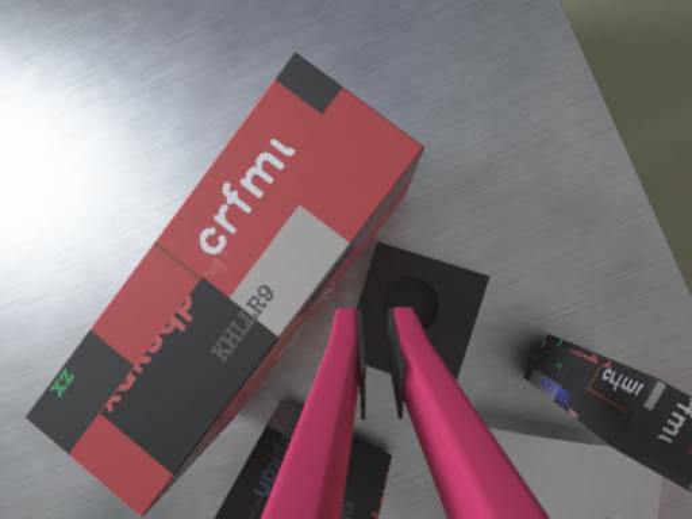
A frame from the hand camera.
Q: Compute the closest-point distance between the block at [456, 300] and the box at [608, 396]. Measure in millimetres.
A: 46 mm
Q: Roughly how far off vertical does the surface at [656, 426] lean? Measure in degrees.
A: 90°
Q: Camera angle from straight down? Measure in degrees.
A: 4°
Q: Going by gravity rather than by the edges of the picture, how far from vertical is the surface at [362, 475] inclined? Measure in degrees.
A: 31°
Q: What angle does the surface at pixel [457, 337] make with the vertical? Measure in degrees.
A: 90°
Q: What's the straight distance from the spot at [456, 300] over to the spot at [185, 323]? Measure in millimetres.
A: 154 mm
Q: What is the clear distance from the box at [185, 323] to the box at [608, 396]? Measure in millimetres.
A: 128 mm
